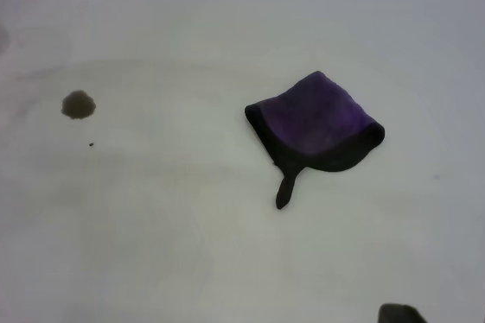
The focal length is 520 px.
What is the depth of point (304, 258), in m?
0.508
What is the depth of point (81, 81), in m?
0.612
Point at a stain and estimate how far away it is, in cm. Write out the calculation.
Pixel: (78, 105)
Endpoints: (62, 104), (95, 104)
Apparent span = 95 - 62 = 33 px
Actual span ~ 3.6 cm
Distance = focal length * actual span / apparent span = 520 * 3.6 / 33 = 56.7 cm
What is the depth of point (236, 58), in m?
0.641
